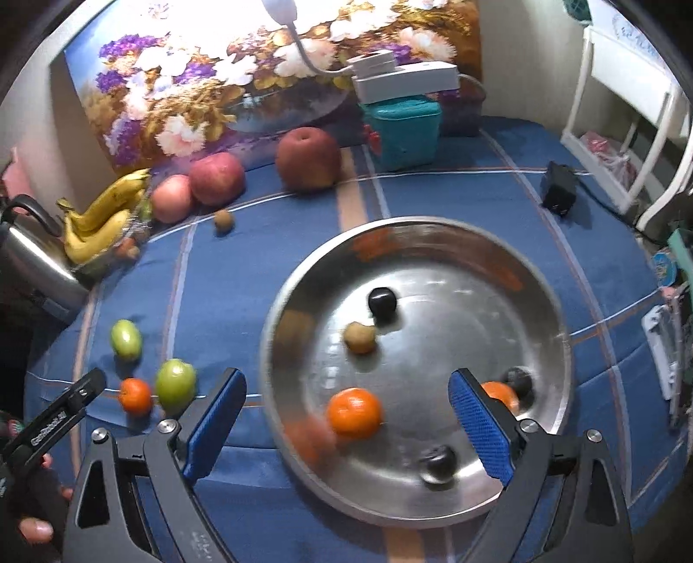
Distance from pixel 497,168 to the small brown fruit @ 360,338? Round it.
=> about 11 inches
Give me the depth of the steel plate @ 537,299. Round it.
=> about 7 inches
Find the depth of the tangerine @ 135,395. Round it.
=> about 7 inches
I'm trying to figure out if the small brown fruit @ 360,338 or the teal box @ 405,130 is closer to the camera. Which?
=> the small brown fruit
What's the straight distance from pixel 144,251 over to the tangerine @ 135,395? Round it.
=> about 9 inches
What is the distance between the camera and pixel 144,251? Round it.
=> about 12 inches
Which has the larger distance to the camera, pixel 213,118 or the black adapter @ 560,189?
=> pixel 213,118
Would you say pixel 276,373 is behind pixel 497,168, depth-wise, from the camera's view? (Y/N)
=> N
